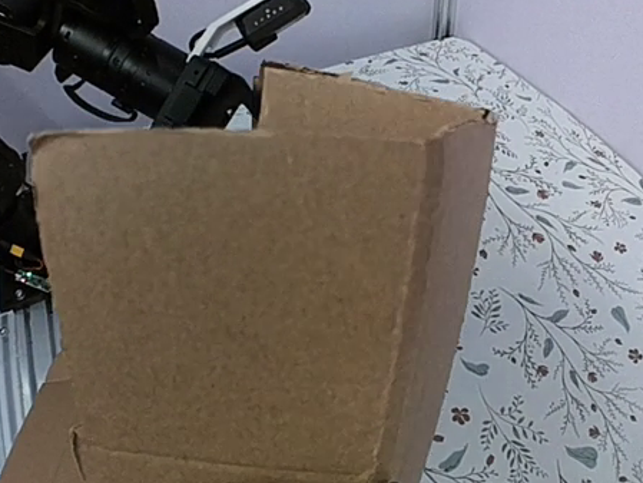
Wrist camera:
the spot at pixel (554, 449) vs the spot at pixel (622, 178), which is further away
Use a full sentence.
Seen from the camera, of the spot at pixel (554, 449) and the spot at pixel (622, 178) the further one is the spot at pixel (622, 178).
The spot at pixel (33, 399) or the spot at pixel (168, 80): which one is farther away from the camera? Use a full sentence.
Given the spot at pixel (33, 399) and the spot at pixel (168, 80), the farther one from the lens is the spot at pixel (33, 399).
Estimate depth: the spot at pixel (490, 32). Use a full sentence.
The spot at pixel (490, 32) appears at a camera distance of 76.5 cm.
